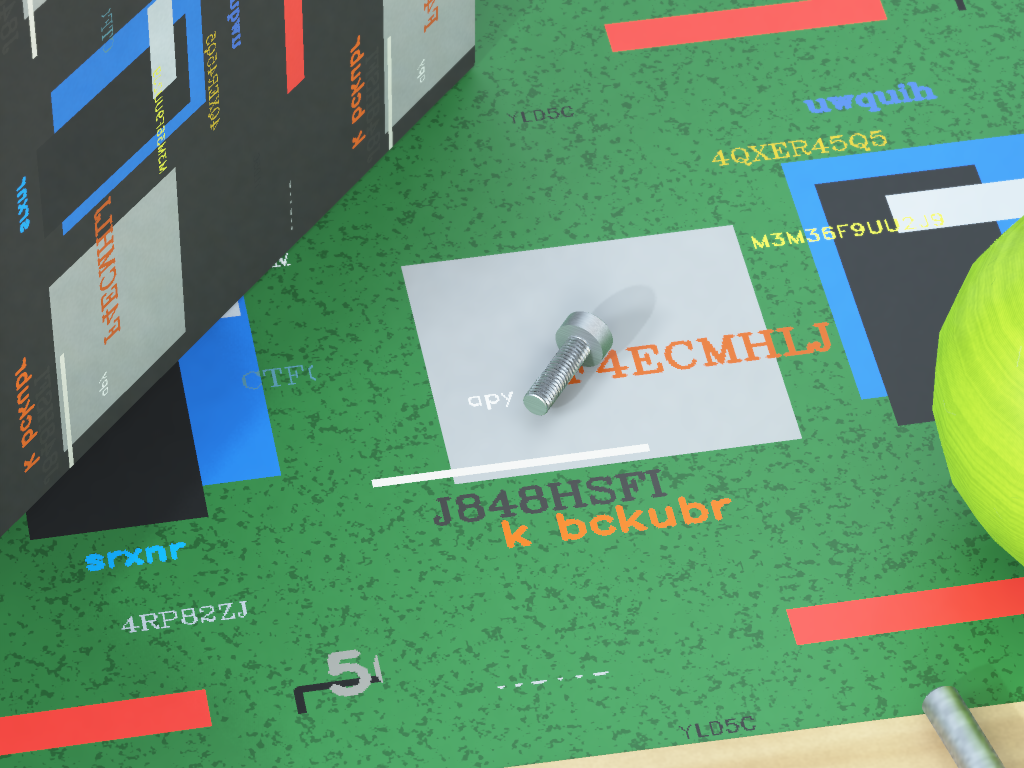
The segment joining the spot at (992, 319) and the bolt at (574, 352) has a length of 9 cm.
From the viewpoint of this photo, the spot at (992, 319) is 72 cm away.
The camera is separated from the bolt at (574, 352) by 78 cm.
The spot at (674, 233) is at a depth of 81 cm.
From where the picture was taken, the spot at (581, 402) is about 78 cm away.
